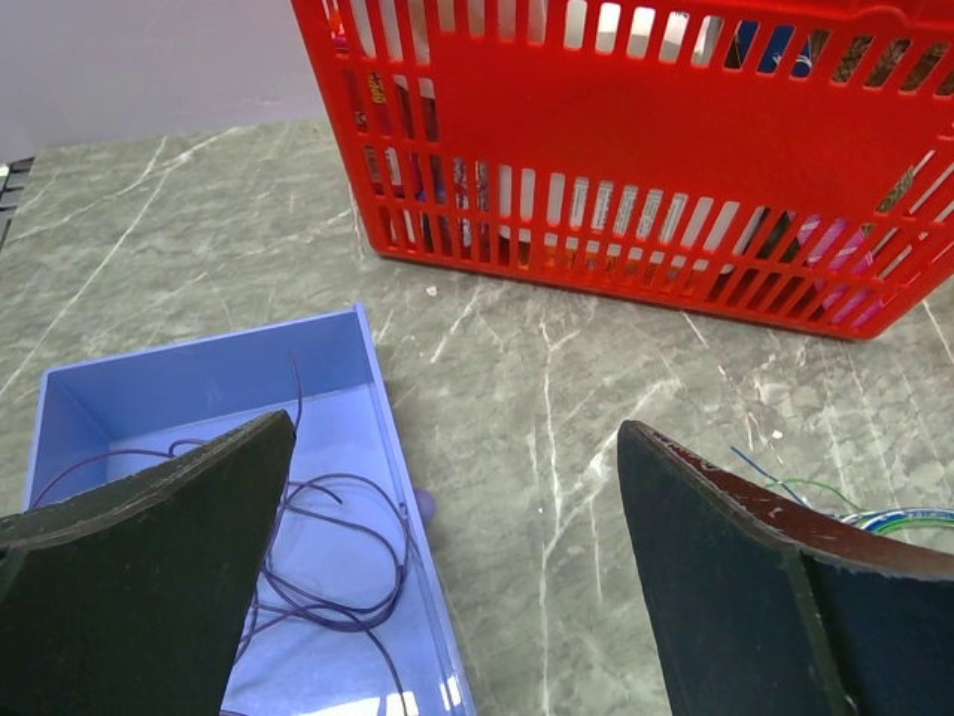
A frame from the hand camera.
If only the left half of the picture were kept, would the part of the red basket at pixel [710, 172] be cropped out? Yes
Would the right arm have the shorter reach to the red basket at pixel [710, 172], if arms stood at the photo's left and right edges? Yes
